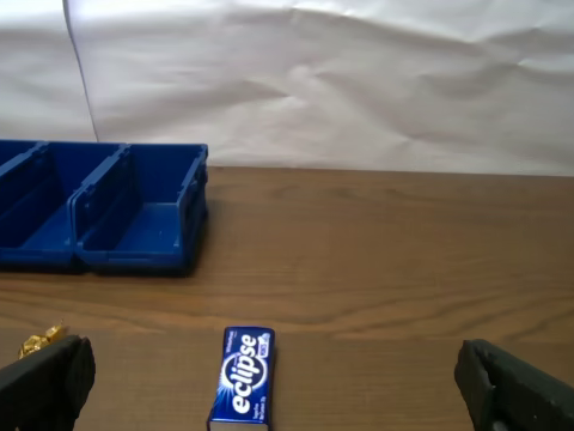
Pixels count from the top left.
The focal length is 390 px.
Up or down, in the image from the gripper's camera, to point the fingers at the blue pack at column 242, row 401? Down.
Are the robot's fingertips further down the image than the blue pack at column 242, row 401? No.
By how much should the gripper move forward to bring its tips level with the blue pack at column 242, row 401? 8.4 centimetres.
